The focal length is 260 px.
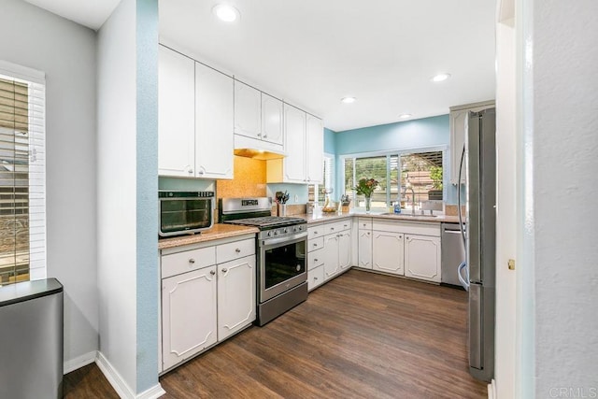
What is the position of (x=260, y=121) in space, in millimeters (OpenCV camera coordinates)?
(-419, -849, 2824)

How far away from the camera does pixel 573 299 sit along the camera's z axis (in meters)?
0.40

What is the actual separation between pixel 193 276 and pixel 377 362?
145cm

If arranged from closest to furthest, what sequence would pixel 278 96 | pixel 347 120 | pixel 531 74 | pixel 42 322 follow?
pixel 531 74 < pixel 42 322 < pixel 278 96 < pixel 347 120

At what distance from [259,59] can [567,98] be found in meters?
2.31

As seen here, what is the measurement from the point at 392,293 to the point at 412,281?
23.2 inches

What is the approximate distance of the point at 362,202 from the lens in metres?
4.90

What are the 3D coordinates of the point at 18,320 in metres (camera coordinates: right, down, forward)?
(-1.45, 0.62, 1.35)

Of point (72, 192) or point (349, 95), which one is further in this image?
point (349, 95)

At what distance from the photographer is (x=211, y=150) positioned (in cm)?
232

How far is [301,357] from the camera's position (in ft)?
6.33

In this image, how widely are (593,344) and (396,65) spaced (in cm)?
257

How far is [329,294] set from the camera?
122 inches

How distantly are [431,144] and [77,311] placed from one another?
4529 millimetres

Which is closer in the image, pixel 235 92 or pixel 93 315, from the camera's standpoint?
pixel 93 315

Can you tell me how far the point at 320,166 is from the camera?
3.94m

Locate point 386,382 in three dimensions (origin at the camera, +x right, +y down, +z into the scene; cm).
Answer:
(56, 118, 168)

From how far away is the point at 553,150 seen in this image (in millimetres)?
414

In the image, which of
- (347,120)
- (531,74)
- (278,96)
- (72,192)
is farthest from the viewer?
(347,120)

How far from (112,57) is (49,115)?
557 mm

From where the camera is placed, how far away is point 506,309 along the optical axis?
4.38ft

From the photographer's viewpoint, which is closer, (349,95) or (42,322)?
(42,322)

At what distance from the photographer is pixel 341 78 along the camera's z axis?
2715 mm
